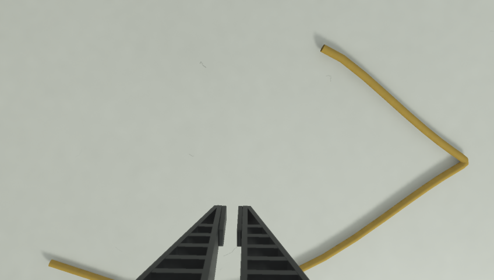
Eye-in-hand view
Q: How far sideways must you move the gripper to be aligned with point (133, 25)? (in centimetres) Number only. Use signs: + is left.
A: 6.0
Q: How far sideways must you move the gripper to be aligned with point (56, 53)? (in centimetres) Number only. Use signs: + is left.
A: 10.7
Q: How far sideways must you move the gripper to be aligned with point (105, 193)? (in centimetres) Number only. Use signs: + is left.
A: 8.8
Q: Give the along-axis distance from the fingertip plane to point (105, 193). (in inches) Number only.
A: 3.1
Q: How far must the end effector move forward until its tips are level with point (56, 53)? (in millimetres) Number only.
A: 76
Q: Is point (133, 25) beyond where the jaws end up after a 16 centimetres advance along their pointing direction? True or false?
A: False.
